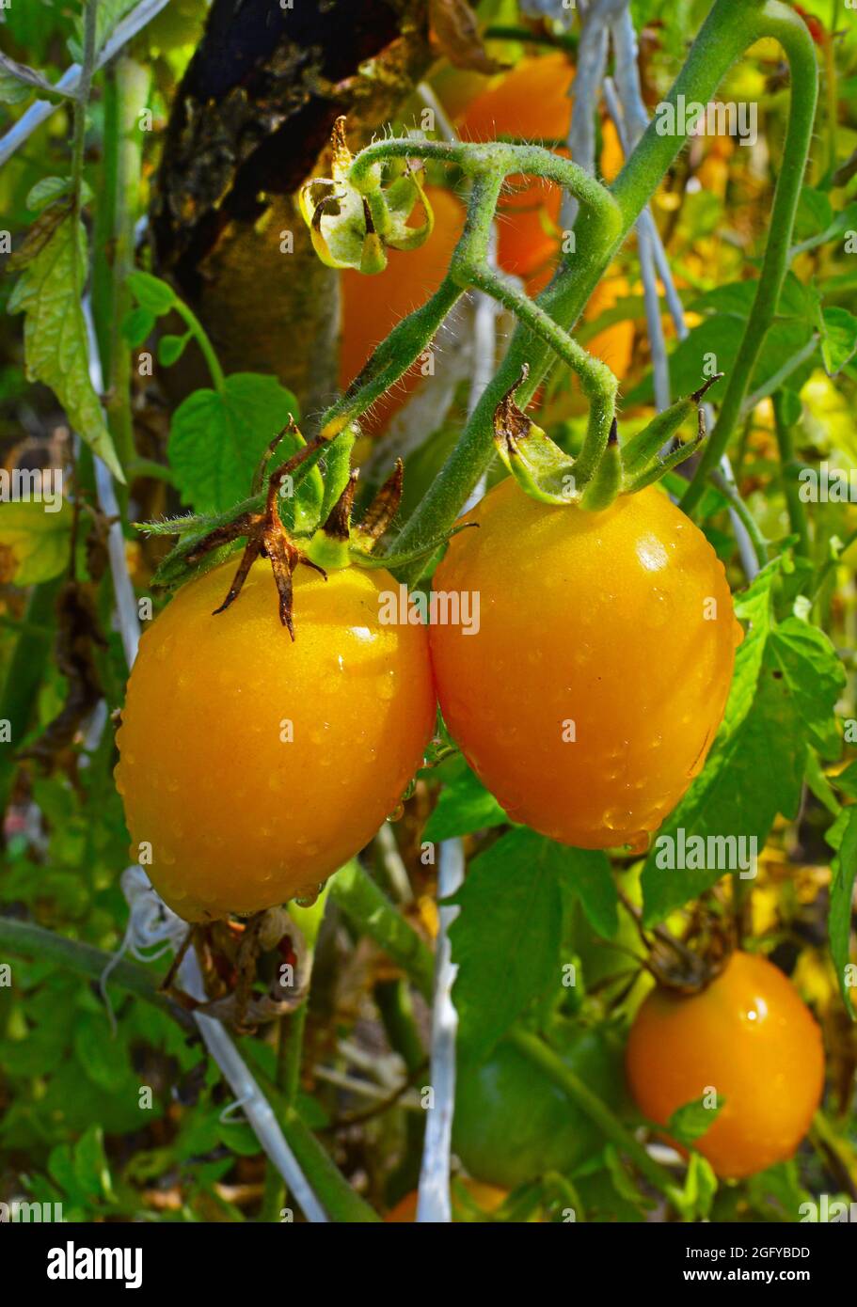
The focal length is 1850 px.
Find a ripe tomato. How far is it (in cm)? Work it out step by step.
Location: (585, 662)
Endpoints: (575, 508), (598, 847)
Span in pixels = √((598 - 575)² + (847 - 508)²) = 340 px
True span ≈ 6.0 cm
Depth = focal length × true span / span in pixels = 1850 × 6.0 / 340 = 32.6 cm
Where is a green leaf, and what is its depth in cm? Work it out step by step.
Location: (752, 745)
Endpoints: (659, 921), (806, 625)
Span in pixels = √((806 - 659)² + (921 - 625)²) = 330 px
True span ≈ 7.5 cm
Depth = focal length × true span / span in pixels = 1850 × 7.5 / 330 = 42.0 cm
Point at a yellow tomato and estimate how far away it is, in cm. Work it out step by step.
Location: (268, 736)
Endpoints: (166, 901), (373, 572)
Span in pixels = √((373 - 166)² + (901 - 572)²) = 389 px
True span ≈ 6.9 cm
Depth = focal length × true span / span in pixels = 1850 × 6.9 / 389 = 32.8 cm
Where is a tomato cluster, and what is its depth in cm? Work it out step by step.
Location: (373, 684)
Endpoints: (122, 783), (729, 610)
Span in pixels = √((729 - 122)² + (783 - 610)²) = 631 px
True span ≈ 11.1 cm
Depth = focal length × true span / span in pixels = 1850 × 11.1 / 631 = 32.5 cm
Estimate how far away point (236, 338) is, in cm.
54.0
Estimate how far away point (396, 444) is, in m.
0.585
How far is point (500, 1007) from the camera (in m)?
0.467
